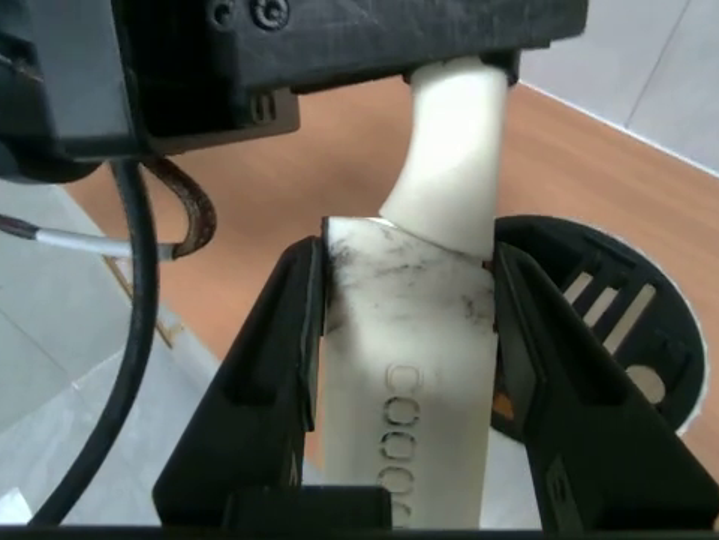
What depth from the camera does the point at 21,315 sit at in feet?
3.384

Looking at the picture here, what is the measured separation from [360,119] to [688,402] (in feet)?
1.909

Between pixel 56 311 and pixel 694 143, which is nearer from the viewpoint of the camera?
pixel 694 143

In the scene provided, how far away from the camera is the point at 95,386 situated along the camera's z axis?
4.140ft

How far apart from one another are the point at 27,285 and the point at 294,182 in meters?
0.702

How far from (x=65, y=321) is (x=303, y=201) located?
0.792 meters

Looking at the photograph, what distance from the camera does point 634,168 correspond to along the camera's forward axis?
0.610 metres

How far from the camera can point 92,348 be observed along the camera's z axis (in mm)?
1179

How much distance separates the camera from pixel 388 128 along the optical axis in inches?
27.06

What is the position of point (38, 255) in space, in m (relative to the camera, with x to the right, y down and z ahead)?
(-0.633, -0.028, 0.971)

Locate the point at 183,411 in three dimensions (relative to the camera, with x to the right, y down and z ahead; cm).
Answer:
(-44.5, 35.9, 124.3)

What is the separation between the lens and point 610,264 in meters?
0.264

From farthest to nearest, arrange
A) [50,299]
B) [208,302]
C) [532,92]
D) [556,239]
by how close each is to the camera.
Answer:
[50,299] → [532,92] → [208,302] → [556,239]

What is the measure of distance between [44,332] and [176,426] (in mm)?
375

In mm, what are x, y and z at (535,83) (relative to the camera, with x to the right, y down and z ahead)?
(252, -267, 689)

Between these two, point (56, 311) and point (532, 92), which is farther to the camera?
point (56, 311)

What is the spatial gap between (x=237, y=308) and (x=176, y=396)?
35.64 inches

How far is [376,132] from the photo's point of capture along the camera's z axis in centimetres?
68.2

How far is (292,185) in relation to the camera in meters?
0.609

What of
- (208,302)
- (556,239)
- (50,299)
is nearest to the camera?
(556,239)

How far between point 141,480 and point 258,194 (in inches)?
35.73

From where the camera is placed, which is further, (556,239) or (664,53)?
(664,53)

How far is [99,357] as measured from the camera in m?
1.211
